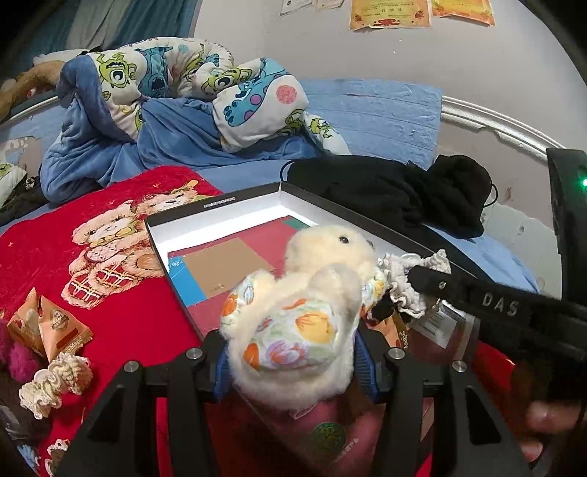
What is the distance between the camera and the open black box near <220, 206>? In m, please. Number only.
0.284
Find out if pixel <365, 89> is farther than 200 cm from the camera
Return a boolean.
False
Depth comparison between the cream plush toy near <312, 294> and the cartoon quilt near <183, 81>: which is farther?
cartoon quilt
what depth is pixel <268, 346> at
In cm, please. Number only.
7.1
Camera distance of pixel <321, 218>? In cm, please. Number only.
29.9
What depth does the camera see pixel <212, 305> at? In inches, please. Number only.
6.7
